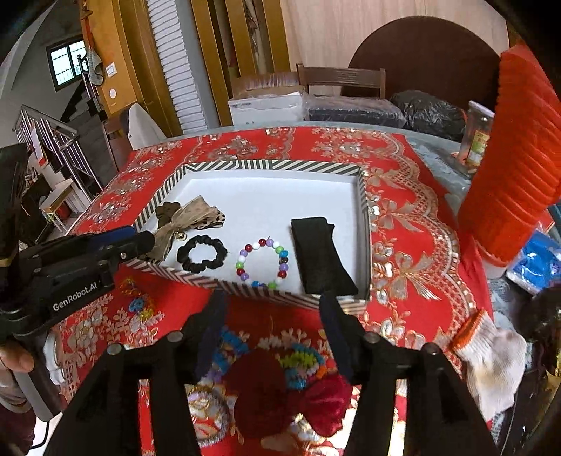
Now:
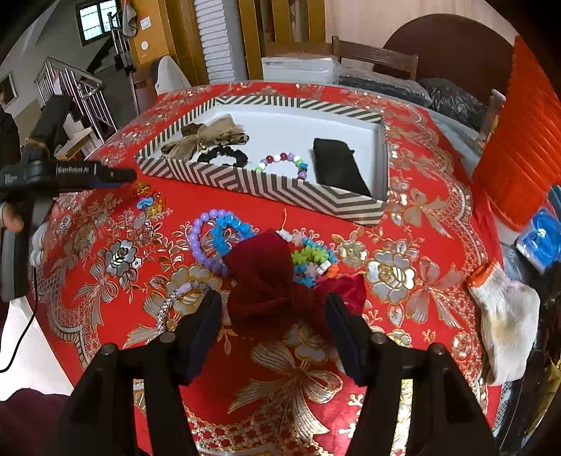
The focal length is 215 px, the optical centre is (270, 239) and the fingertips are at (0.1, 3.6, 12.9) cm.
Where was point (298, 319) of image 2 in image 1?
[296, 415]
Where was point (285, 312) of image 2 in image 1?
[283, 417]
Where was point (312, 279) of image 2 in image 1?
[303, 381]
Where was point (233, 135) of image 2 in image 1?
[209, 218]
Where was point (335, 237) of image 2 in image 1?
[321, 334]
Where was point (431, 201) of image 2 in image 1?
[416, 262]
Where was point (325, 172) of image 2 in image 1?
[306, 271]
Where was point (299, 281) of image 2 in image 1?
[291, 386]
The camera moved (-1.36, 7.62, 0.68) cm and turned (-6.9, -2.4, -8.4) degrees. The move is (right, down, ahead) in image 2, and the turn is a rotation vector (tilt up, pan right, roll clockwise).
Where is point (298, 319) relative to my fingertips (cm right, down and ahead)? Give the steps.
Match in image 1: (296, 415)
Lens distortion: too large to triangulate
Estimated depth ≈ 14.5 cm
Right of the camera ≈ 2.0 cm
Down from the camera ≈ 5.6 cm
From the fingertips = (right, down, depth) − fingertips = (2.0, 5.6, 14.5) − (0.1, 3.6, 12.9) = (1.9, 2.0, 1.6) cm
Between the fingers? no
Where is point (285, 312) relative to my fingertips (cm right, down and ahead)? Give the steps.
Match in image 1: (283, 417)
Lens distortion: too large to triangulate
Estimated depth ≈ 13.5 cm
Right of the camera ≈ 1.0 cm
Down from the camera ≈ 4.8 cm
From the fingertips = (right, down, depth) − fingertips = (1.0, 4.8, 13.5) − (0.1, 3.6, 12.9) = (0.9, 1.2, 0.6) cm
Between the fingers? maybe
